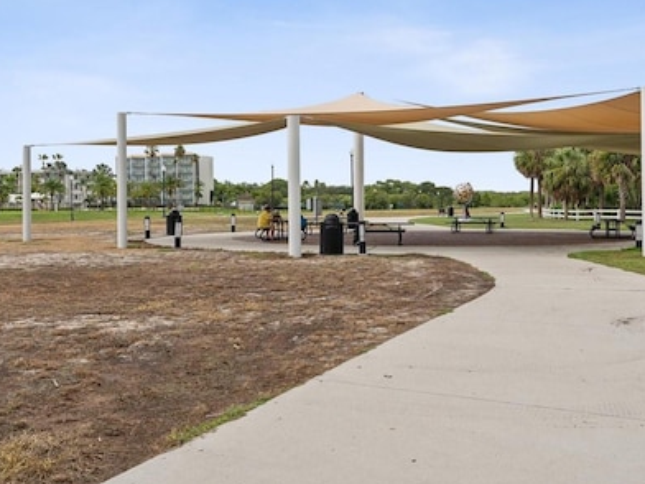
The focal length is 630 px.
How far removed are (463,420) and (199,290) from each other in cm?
695

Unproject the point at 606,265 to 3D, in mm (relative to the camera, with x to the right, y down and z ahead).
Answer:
(5655, 483, 12041)

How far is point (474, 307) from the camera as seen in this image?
7.67 metres

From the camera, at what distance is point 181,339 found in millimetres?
6616

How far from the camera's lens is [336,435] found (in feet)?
12.0

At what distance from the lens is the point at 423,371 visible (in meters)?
4.89

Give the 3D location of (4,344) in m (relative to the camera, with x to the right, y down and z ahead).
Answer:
(-3.08, 1.00, 6.72)

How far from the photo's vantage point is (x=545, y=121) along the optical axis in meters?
15.5

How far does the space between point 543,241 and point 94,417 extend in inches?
693

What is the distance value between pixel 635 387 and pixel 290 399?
242 cm

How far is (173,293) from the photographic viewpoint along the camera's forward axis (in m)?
9.94

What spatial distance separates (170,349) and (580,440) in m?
3.98

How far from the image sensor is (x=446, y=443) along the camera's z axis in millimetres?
3457

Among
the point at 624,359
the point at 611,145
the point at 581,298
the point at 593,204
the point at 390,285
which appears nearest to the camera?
the point at 624,359

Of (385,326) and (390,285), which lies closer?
(385,326)

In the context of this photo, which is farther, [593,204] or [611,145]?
[593,204]

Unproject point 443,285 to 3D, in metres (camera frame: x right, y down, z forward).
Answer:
(1.92, 0.69, 9.85)

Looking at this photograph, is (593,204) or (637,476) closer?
(637,476)

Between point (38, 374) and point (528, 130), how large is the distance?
51.3ft

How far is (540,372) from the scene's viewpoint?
15.5 ft

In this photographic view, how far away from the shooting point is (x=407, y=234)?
24515 mm

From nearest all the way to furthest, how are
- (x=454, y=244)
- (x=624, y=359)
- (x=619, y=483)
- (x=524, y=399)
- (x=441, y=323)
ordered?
1. (x=619, y=483)
2. (x=524, y=399)
3. (x=624, y=359)
4. (x=441, y=323)
5. (x=454, y=244)

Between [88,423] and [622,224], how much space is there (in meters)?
30.2
